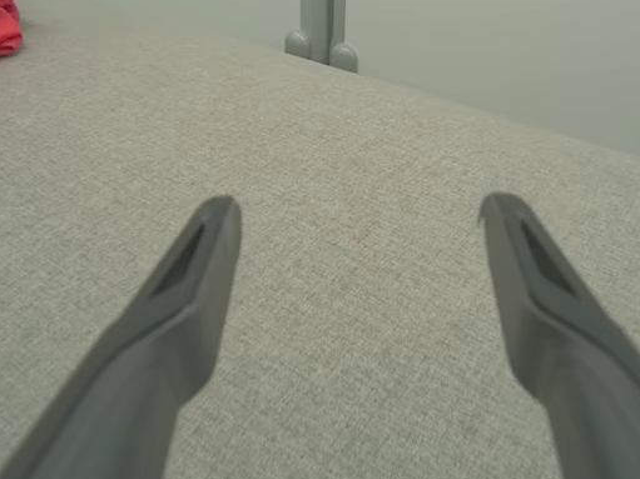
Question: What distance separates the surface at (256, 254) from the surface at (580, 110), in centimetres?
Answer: Somewhere around 47 cm.

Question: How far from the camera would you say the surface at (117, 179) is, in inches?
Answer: Estimated at 11 in.

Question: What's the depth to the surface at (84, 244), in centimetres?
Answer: Roughly 24 cm from the viewpoint.

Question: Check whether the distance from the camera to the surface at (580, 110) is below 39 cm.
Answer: nope

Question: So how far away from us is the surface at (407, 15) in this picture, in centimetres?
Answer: I'd say 65 cm.

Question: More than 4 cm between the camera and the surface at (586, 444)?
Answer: yep

